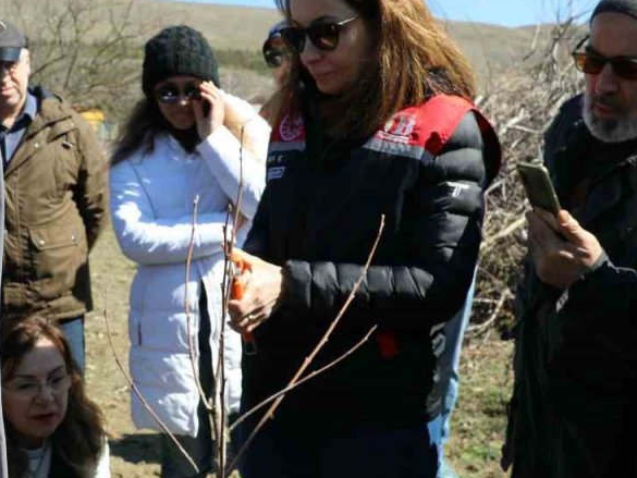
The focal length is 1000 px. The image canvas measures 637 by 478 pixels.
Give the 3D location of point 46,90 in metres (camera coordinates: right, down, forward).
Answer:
(-1.24, -0.67, 4.42)

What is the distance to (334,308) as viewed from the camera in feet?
8.20

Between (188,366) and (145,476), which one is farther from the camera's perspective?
(145,476)

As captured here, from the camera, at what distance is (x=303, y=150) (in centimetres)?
269

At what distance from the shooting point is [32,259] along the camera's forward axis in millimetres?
4053

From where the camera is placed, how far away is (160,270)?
12.8ft

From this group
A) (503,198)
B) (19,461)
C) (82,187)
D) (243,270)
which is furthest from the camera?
(503,198)

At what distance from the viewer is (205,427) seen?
3800 mm

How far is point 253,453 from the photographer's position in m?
2.61

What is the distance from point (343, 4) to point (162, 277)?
163 cm

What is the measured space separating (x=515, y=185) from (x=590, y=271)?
6.18 meters

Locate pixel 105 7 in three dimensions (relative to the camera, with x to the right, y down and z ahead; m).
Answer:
(-3.57, -3.89, 16.31)

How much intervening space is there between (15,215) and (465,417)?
329cm

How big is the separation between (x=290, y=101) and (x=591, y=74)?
2.83 feet

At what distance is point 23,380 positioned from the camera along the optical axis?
3025mm

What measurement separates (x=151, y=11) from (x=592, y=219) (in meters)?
46.0

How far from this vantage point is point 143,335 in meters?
3.88

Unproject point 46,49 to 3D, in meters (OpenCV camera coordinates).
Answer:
(-4.23, -2.95, 15.07)

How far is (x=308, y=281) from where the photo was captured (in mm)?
2477

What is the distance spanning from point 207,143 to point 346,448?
1.61 m

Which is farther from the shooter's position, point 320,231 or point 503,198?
point 503,198

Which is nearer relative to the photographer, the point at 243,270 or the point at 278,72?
the point at 243,270

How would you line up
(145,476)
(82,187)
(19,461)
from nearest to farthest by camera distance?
(19,461)
(82,187)
(145,476)
